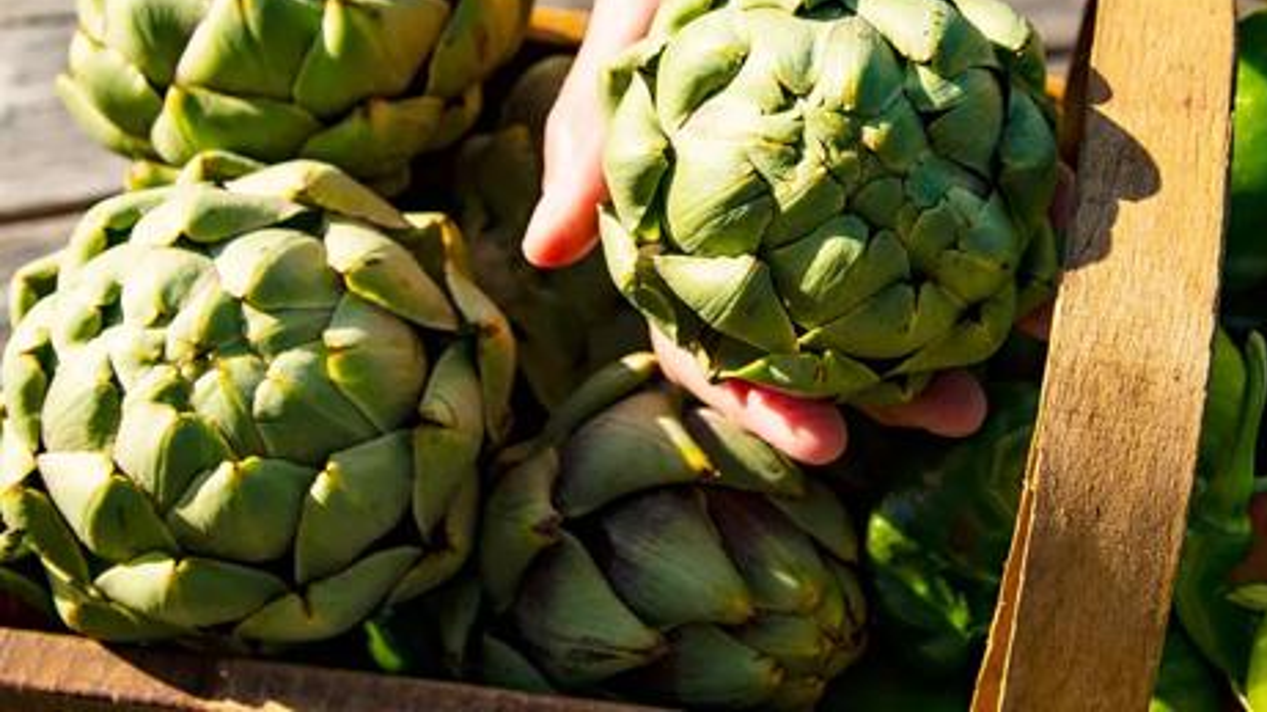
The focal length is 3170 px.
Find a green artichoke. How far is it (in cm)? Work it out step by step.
Location: (828, 171)
Opposite edges: (652, 23), (1010, 320)
Apparent size = sqrt((1010 - 652)^2 + (320 - 23)^2) = 465 px
Real size: about 10.0 cm
Depth = focal length * real size / apparent size = 3170 * 10.0 / 465 = 68.2 cm
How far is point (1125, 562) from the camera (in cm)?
61.0
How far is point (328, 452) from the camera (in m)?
0.704
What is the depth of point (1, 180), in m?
0.969
